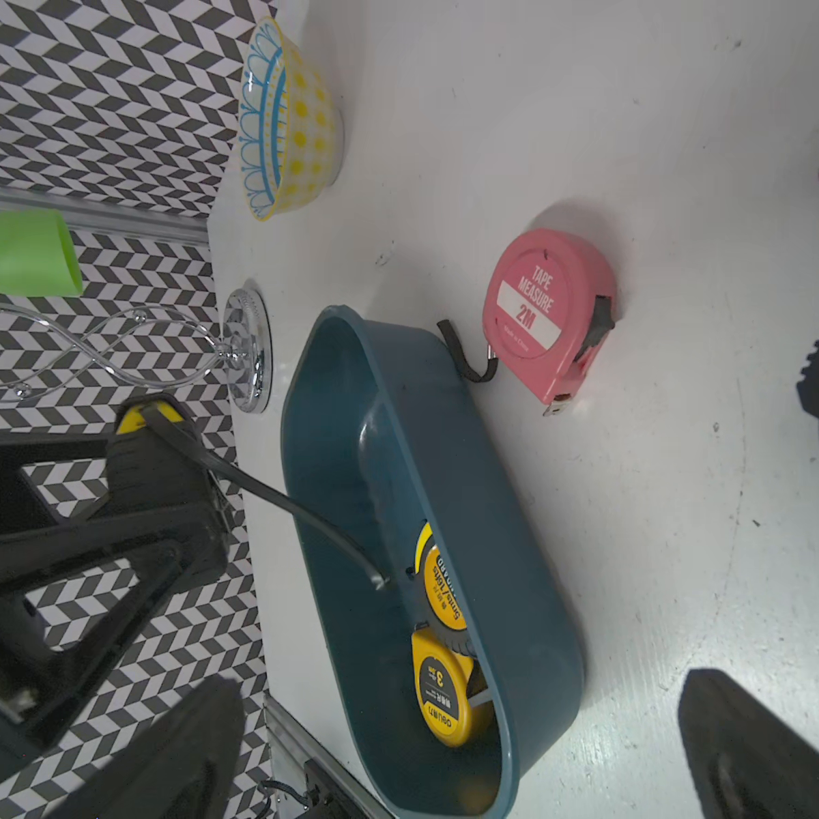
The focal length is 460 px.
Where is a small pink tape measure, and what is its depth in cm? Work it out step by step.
Pixel: (549, 305)
Opposite edges: (488, 288), (599, 349)
Size in pixels = √((599 − 488)² + (349 − 288)²) = 127 px
Actual size ≈ 5.5 cm
Distance = focal length × actual size ÷ size in pixels = 460 × 5.5 ÷ 127 = 19.9 cm
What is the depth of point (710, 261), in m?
0.155
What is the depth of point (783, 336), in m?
0.140
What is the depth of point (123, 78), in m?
0.468
